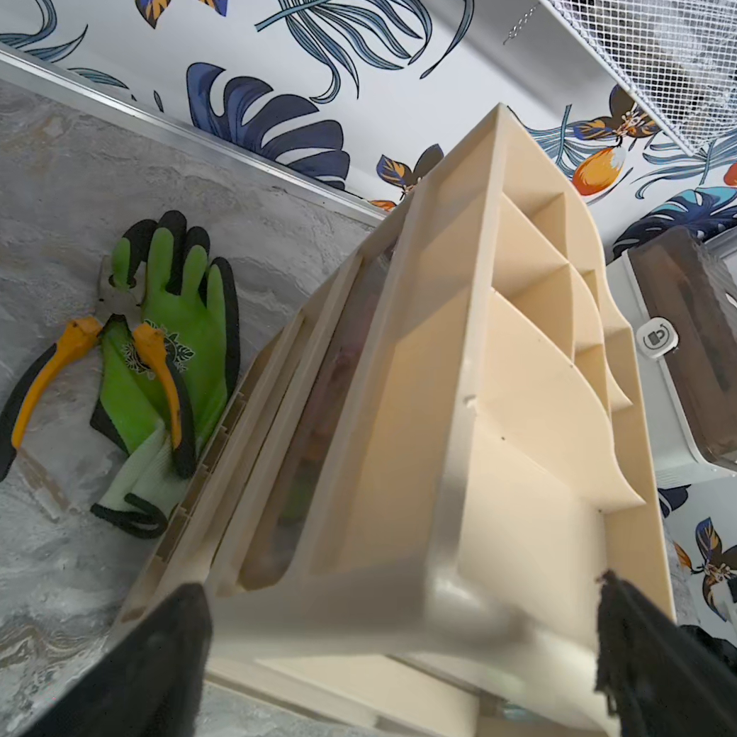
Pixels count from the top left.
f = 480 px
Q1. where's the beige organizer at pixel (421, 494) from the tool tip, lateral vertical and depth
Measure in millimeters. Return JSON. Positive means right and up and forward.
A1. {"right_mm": 3, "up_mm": 10, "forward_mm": 19}

